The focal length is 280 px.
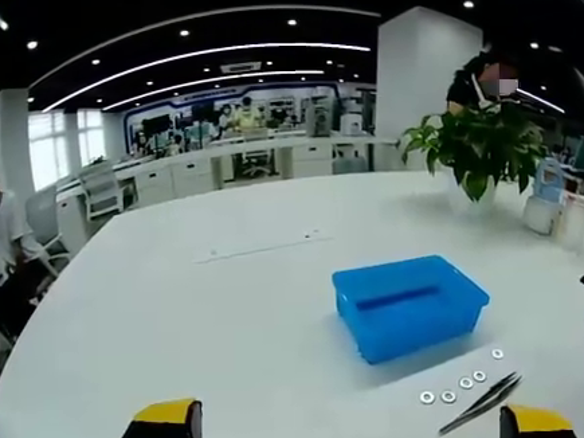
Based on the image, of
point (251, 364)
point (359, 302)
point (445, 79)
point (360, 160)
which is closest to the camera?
point (251, 364)

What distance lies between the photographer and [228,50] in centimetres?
382.3

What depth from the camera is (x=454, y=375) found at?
226 millimetres

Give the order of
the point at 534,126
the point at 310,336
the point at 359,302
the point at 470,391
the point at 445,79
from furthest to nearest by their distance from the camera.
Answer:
the point at 445,79
the point at 534,126
the point at 359,302
the point at 310,336
the point at 470,391

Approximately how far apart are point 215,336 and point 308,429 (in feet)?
0.575

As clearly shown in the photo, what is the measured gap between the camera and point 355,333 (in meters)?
0.284

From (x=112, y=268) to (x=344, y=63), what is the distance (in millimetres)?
5303

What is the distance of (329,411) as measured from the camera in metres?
0.217

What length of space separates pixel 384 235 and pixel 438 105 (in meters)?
2.475

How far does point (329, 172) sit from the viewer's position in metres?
2.630

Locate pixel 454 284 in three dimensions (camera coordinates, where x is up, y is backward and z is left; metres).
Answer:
(-0.084, -0.329, -0.217)

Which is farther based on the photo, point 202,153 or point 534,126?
point 202,153

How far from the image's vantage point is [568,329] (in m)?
0.231

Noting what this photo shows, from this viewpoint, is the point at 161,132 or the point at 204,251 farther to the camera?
the point at 161,132

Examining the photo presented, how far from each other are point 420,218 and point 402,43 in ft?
8.877

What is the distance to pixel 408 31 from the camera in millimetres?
2285

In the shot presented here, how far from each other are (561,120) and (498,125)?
212.83 inches

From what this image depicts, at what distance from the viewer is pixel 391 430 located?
0.186 metres

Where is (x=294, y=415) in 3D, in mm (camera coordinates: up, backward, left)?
(-179, -218, 6)

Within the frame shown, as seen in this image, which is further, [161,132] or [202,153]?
[161,132]

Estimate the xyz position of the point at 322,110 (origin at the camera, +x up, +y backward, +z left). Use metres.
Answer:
(1.196, -2.960, -0.289)

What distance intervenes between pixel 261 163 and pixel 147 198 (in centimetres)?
236.7

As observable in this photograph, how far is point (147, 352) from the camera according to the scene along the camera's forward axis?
0.312 metres
